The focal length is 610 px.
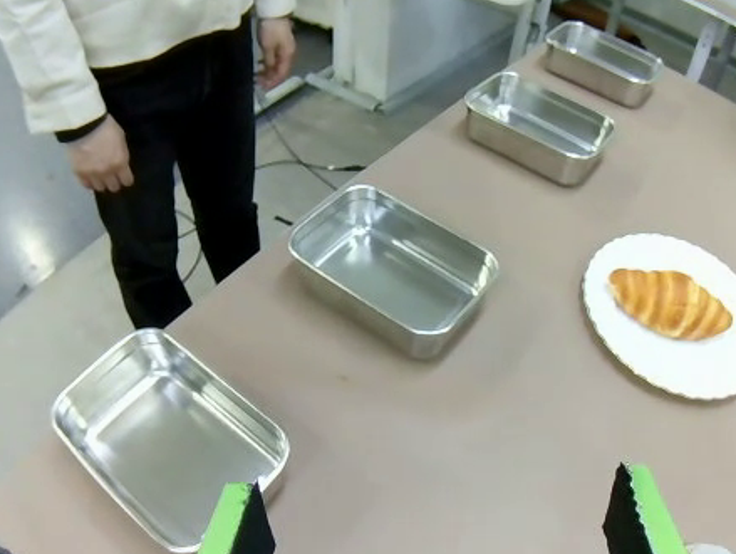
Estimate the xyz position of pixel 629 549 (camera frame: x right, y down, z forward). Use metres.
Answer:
(0.054, 0.056, 0.109)

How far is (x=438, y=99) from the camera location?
247.7cm

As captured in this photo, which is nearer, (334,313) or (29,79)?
(334,313)

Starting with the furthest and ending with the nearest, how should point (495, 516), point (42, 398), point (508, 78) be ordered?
point (42, 398), point (508, 78), point (495, 516)

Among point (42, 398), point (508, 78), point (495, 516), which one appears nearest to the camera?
point (495, 516)

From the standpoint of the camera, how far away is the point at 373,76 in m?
2.29

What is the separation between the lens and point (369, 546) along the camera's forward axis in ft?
1.45

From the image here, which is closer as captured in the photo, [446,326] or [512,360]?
[446,326]

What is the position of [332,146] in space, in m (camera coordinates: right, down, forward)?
(-0.132, -0.485, 2.234)

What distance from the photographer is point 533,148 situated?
729 millimetres

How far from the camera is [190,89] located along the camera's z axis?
90.6 centimetres

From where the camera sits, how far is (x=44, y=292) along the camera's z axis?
1.74m

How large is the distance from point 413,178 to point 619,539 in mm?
644

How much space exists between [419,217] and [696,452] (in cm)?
36.0

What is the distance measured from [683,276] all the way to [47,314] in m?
1.71

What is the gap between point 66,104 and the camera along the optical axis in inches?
27.45

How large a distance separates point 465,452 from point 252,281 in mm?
274

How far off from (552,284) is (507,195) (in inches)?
5.72

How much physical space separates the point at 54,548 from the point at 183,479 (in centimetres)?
12.8

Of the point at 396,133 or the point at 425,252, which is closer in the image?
the point at 425,252

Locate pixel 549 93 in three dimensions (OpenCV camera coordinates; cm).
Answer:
(24.9, -26.0, 80.0)

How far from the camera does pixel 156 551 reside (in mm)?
426

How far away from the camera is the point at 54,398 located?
1.51 meters
